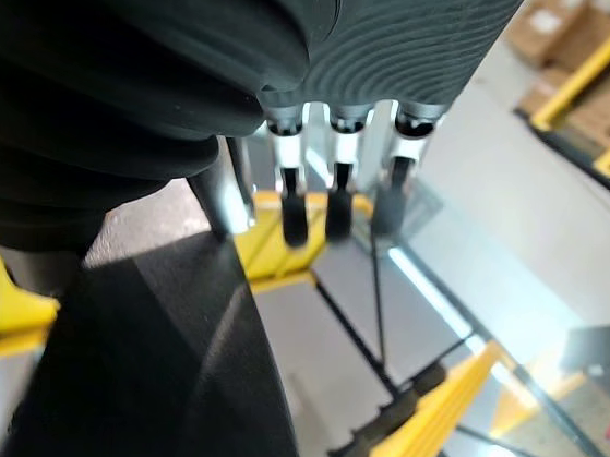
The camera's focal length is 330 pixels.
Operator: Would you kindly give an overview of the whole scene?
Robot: Black ribbed and ridged robot parts fill the top and left of the view, with a row of silver and black jointed pieces pointing downward. Behind them, out of focus, are yellow structures, dark bars and bright pale surfaces. Brown shapes that look like cardboard boxes are visible in the upper right corner.
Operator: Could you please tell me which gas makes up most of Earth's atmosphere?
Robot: Nitrogen
Operator: Tell me if pixel (222, 336) is beyond 170 millimeters from the camera.
Robot: Nope
Operator: What depth does the camera see pixel (243, 295) at?
Robot: About 93 millimeters
Operator: Which sits closer to the camera, the housing at (140, 369) or pixel (4, 233), in this frame?
Robot: The housing at (140, 369)
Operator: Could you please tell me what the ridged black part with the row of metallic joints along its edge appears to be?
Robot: Part of a robotic hand
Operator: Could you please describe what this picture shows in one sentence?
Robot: It is a close-up, tilted view of black and metallic robot hand parts above a blurry indoor space with yellow structures and a pale floor.
